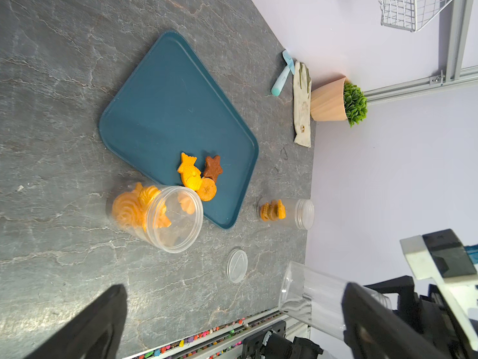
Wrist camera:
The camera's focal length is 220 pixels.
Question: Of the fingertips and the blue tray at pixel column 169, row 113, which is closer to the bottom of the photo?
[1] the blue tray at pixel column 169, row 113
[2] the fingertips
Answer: [2]

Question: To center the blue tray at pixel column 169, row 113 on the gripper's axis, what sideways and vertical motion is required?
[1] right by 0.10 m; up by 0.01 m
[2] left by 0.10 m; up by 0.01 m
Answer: [2]

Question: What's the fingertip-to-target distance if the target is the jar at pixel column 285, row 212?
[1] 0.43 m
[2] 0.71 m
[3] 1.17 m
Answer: [1]

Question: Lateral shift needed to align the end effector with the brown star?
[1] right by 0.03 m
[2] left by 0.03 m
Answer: [2]

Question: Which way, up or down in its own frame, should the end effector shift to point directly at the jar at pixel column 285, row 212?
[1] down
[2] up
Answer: [1]

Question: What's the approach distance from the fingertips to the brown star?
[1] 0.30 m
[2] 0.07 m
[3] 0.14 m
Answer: [1]

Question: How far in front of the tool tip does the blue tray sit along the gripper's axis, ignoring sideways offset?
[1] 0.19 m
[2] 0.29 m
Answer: [2]

